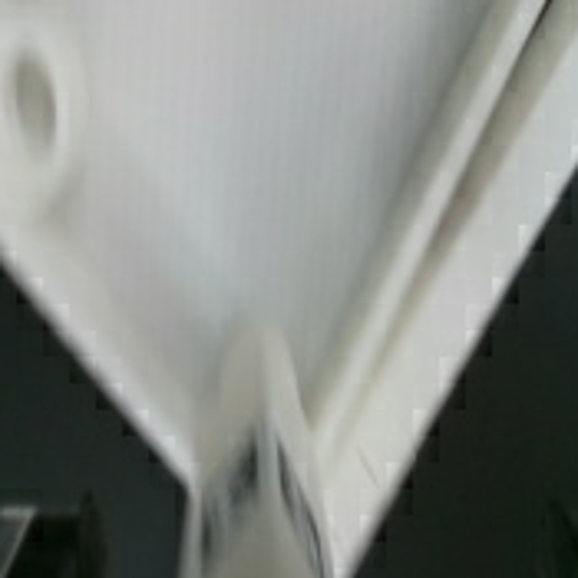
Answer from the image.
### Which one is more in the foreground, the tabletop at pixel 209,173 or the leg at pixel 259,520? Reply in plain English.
Of the tabletop at pixel 209,173 and the leg at pixel 259,520, nearest the camera position is the leg.

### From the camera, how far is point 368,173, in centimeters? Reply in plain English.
The distance between the lens and point 368,173 is 21.1 cm.

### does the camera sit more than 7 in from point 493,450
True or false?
True

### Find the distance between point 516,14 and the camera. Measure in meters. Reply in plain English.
From where the picture was taken, point 516,14 is about 0.182 m away.

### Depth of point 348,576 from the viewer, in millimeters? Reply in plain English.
Looking through the camera, point 348,576 is about 239 mm away.

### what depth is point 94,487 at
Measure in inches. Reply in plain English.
From the lens, point 94,487 is about 8.9 in away.

